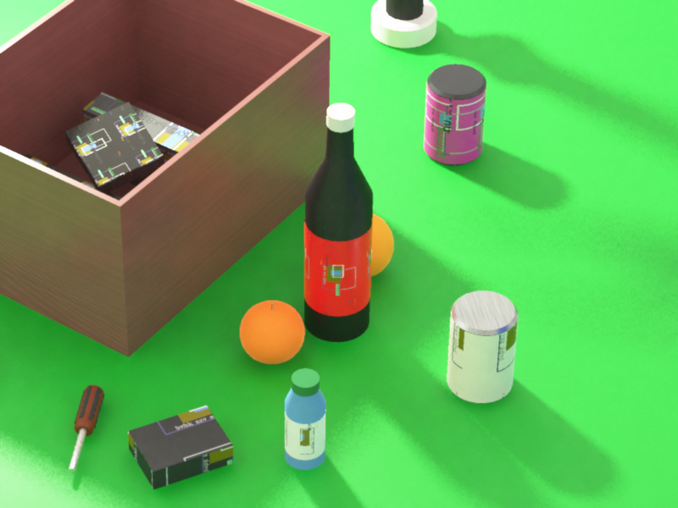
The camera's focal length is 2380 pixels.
Give an estimate of the distance between the box @ x=114, y=148 and the can @ x=454, y=114. -> 0.43 metres.
what depth is the can @ x=454, y=114 at -> 2.93 metres.
How far away from the viewer does point x=325, y=256 sit? -> 2.65 metres.
the depth at the bottle @ x=305, y=421? -> 2.52 metres.
depth of the box @ x=114, y=148 -> 2.82 metres.
